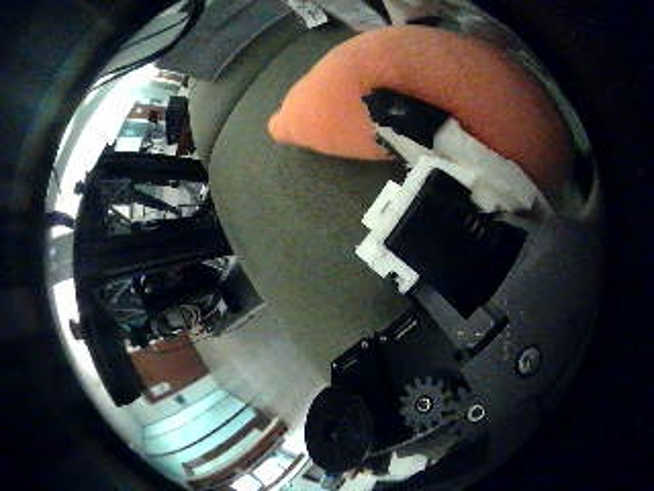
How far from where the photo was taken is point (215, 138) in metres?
0.190

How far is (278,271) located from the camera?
14.2 centimetres

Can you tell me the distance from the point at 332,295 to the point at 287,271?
0.156ft

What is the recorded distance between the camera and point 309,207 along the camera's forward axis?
0.115 metres

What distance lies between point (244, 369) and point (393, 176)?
2082mm

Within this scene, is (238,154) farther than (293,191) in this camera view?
Yes

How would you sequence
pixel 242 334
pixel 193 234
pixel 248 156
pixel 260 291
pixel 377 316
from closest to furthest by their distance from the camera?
pixel 377 316, pixel 248 156, pixel 260 291, pixel 193 234, pixel 242 334

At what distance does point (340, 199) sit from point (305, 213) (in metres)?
0.031

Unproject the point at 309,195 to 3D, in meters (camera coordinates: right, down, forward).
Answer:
(-0.013, -0.035, 0.114)

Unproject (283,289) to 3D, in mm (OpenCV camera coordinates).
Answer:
(-43, 48, 143)

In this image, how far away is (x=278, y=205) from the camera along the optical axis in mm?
130

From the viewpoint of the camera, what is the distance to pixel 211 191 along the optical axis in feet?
0.680

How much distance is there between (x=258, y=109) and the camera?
131 millimetres

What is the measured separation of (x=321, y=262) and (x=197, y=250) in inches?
9.31

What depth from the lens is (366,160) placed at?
0.091 m

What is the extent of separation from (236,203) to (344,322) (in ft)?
0.569

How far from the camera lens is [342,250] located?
107 mm

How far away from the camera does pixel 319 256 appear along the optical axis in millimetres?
117

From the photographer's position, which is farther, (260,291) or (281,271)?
(260,291)

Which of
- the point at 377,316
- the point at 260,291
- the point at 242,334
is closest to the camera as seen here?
the point at 377,316

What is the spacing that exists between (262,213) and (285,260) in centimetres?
5.2

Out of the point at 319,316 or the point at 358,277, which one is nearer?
the point at 358,277

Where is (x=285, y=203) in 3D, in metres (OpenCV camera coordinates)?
(-0.035, -0.032, 0.126)
